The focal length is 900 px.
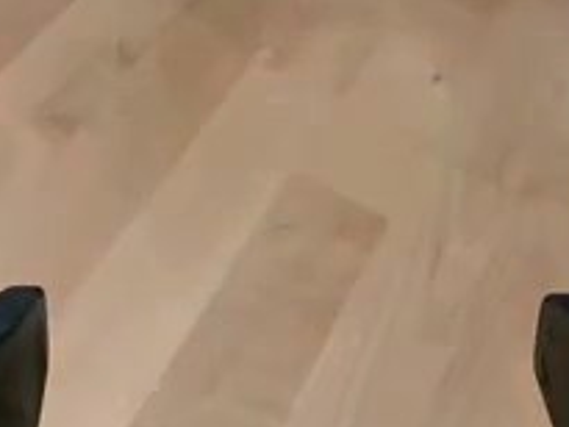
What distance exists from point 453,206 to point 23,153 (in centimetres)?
19.3

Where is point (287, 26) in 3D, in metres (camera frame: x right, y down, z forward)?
(0.001, -0.096, 0.460)

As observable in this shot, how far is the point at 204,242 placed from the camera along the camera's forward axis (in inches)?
14.89

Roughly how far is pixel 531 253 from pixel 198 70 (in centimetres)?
17.5

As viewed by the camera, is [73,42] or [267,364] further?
[73,42]

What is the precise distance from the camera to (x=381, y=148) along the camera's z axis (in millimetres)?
425

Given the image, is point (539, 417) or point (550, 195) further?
point (550, 195)

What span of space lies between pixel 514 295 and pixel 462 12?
0.566 feet

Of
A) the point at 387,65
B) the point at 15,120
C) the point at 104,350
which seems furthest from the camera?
the point at 387,65

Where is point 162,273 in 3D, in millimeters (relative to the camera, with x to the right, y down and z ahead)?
(-50, 24, 366)

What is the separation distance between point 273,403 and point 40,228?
11.9cm

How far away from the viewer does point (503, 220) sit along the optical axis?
41.4cm

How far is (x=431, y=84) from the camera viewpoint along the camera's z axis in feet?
1.491

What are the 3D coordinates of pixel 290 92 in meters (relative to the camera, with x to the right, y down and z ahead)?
(0.002, -0.058, 0.434)

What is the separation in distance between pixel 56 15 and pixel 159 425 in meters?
0.217

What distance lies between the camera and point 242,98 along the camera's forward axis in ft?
1.400

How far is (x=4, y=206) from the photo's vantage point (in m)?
0.369

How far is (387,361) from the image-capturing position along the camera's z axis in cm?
36.2

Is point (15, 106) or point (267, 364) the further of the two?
point (15, 106)

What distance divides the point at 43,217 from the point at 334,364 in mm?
134

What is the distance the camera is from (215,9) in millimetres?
458

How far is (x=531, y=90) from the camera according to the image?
0.464 meters

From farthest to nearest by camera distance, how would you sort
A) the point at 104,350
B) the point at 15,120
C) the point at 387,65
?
the point at 387,65 > the point at 15,120 > the point at 104,350
